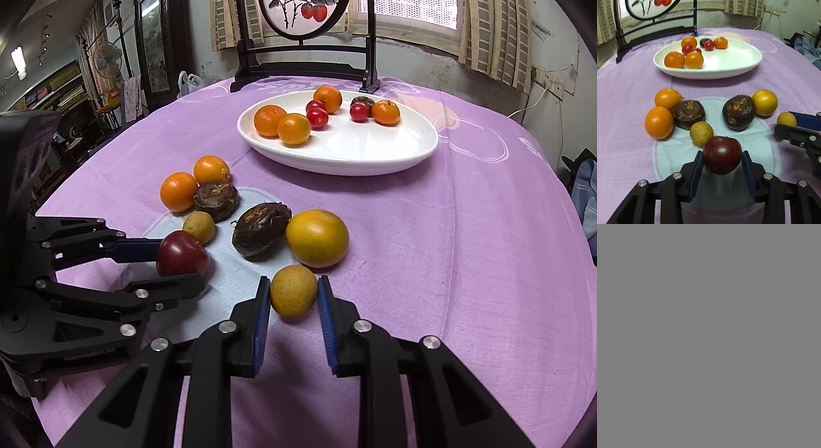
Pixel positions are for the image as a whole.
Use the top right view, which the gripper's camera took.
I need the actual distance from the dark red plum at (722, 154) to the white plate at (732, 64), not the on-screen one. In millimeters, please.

About 214 mm

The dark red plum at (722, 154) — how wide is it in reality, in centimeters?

About 3.5 cm

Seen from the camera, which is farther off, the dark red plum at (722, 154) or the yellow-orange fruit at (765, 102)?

The yellow-orange fruit

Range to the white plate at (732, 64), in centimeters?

About 24.1 cm

